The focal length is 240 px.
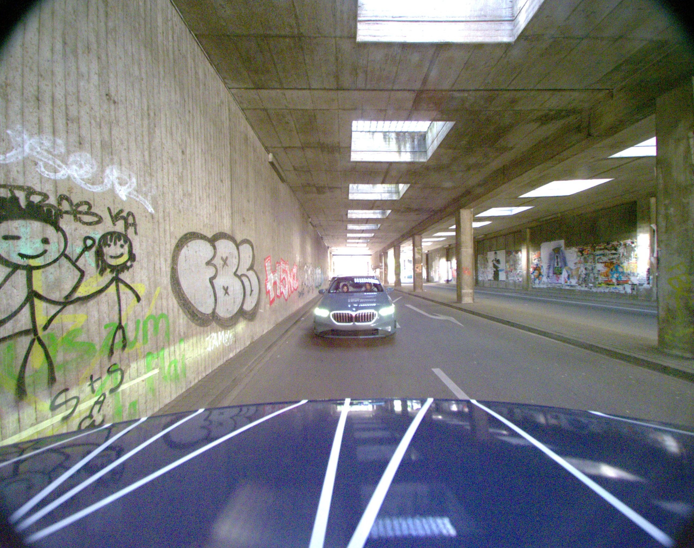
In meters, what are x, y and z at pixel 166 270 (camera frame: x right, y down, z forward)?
(-2.15, -0.07, 2.89)

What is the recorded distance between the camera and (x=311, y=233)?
1533 centimetres

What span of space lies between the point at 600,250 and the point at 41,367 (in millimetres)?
19042

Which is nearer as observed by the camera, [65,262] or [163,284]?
[65,262]

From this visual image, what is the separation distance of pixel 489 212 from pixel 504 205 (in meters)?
3.07

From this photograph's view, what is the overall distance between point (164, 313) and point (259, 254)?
3.39 meters

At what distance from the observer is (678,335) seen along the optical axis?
12.0 feet

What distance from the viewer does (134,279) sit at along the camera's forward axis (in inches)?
96.9

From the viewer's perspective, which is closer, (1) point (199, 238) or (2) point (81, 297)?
(2) point (81, 297)

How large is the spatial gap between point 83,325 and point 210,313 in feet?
5.97

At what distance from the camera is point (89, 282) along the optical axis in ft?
6.64

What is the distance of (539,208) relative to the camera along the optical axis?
42.8ft

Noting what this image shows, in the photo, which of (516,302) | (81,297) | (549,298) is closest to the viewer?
(81,297)

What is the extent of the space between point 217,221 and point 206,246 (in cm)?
57

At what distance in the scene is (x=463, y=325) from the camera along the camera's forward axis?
24.1 feet

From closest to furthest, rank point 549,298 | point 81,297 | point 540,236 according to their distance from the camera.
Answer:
point 81,297 → point 549,298 → point 540,236

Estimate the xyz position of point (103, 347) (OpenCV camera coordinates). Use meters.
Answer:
(-2.14, 0.62, 2.13)

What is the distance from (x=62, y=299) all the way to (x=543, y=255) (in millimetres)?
21293

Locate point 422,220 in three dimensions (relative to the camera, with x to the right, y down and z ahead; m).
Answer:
(4.56, -3.44, 14.97)

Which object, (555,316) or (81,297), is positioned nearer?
(81,297)

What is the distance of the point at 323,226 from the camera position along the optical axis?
1673cm

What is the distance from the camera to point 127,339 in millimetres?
2378

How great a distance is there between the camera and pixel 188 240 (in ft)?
10.9
